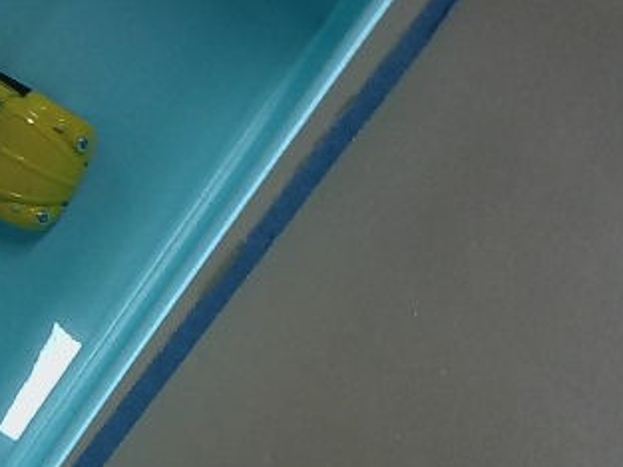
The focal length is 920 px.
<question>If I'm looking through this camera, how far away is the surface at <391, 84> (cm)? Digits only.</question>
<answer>36.7</answer>
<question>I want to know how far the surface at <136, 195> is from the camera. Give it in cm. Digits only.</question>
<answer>36.1</answer>
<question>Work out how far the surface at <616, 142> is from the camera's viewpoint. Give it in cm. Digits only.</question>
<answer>37.6</answer>
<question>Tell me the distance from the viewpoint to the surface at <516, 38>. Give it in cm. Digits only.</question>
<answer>37.0</answer>
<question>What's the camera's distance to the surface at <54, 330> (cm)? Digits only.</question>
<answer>36.2</answer>
